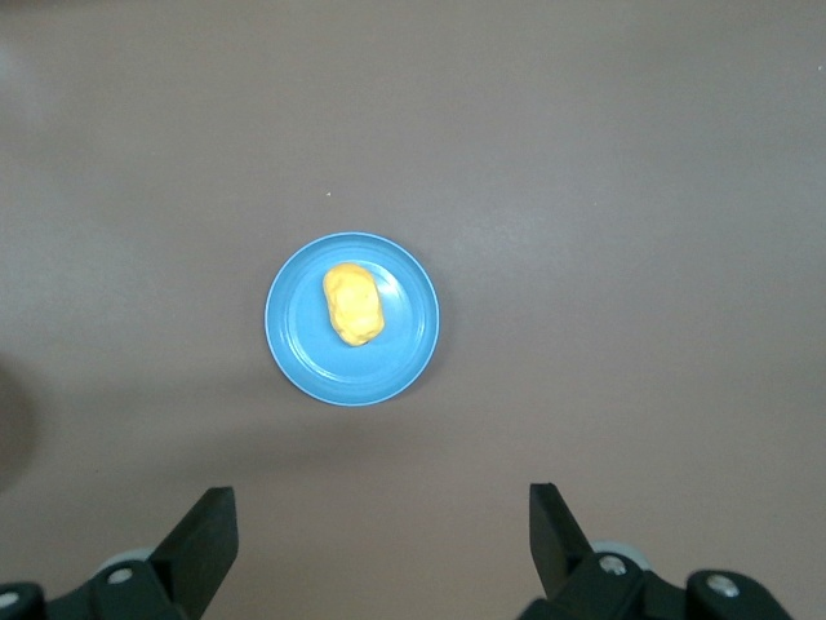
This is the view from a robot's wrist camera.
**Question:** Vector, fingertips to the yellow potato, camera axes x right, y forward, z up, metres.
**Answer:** (-0.055, 0.370, 0.070)

